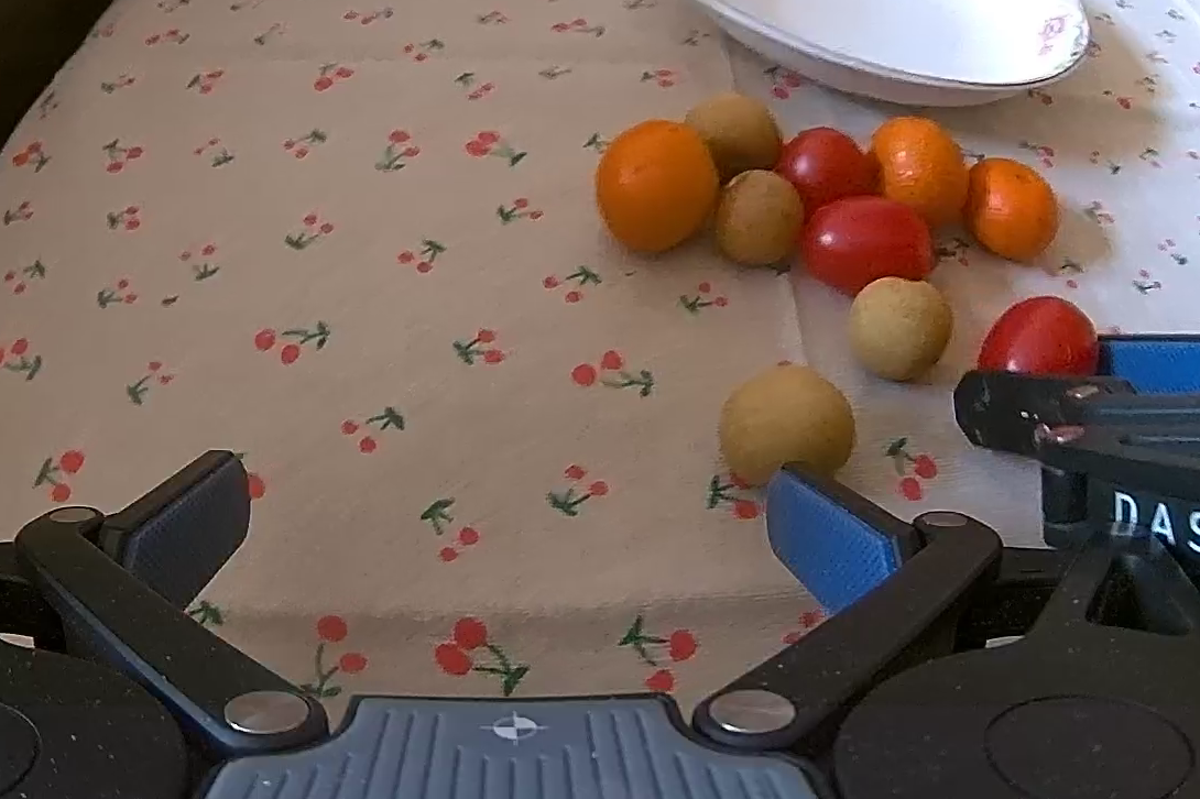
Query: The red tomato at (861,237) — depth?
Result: 7.9 in
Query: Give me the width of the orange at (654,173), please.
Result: 1.3 in
